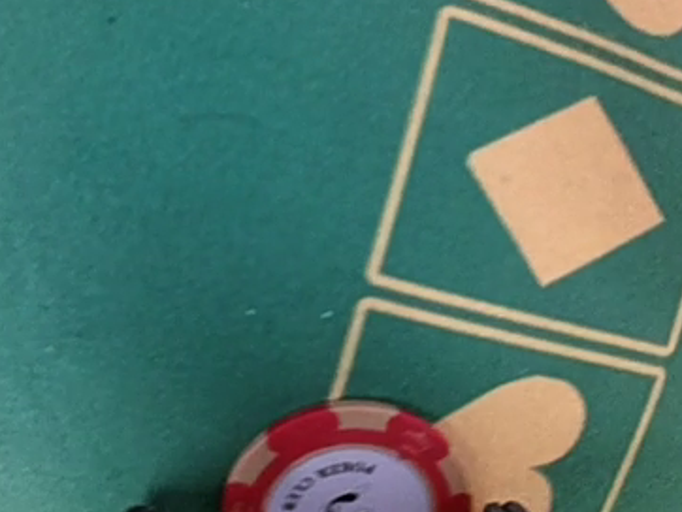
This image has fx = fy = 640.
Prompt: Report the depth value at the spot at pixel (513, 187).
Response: 9.4 cm, roughly.

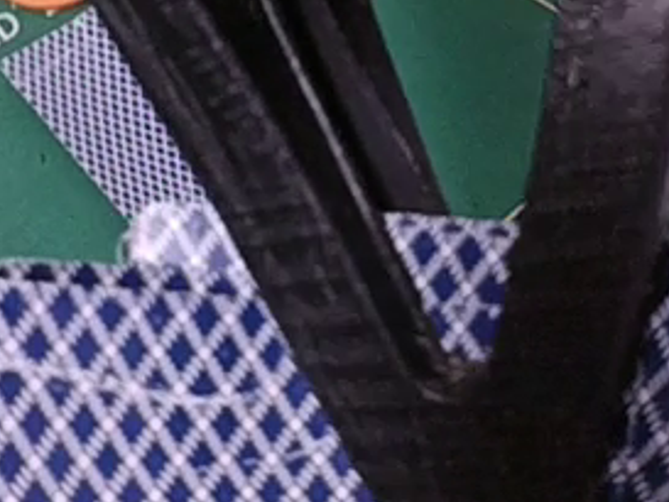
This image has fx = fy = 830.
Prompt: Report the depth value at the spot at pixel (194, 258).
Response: 7.4 cm, roughly.

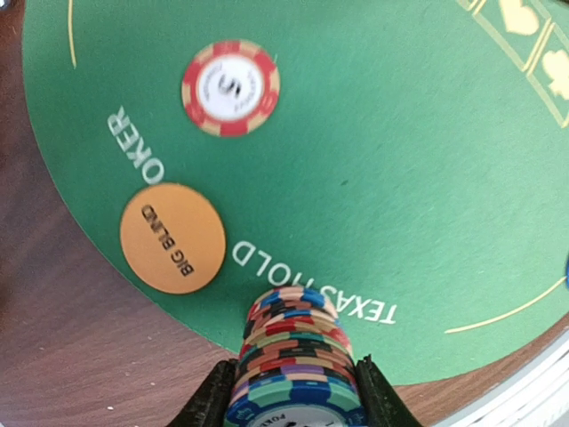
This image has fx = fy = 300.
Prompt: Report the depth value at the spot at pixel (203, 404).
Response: 6.4 cm, roughly.

